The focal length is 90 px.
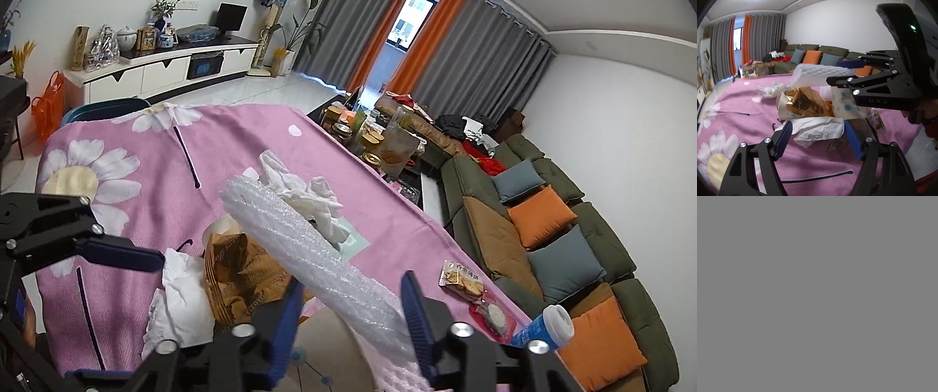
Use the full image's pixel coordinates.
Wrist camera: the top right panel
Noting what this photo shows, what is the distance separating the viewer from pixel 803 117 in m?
0.128

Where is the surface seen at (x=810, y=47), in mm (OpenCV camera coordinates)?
(-182, -1221, 2018)

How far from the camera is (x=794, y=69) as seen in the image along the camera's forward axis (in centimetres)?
169.6

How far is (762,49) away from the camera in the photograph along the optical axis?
8.842ft

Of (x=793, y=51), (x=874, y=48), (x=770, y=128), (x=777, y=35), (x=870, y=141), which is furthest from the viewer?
(x=777, y=35)

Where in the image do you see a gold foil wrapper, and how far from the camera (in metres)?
[805, 104], 0.131 metres

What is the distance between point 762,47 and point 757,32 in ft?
2.177

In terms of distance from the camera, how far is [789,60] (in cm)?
226.9

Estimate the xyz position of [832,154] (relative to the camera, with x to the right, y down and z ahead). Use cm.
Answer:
(2.1, 8.1, 11.4)

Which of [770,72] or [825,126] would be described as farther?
[770,72]

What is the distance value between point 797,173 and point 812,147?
48 mm

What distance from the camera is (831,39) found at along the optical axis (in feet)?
5.978

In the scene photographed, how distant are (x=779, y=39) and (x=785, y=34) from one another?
314 millimetres

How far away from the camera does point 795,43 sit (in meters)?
2.682

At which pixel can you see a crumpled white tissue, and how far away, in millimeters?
(817,128), 108 millimeters

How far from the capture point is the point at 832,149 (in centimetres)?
11.8

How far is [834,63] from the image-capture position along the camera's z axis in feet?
4.904

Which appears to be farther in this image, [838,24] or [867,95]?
[838,24]

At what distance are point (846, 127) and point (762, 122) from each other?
143 mm
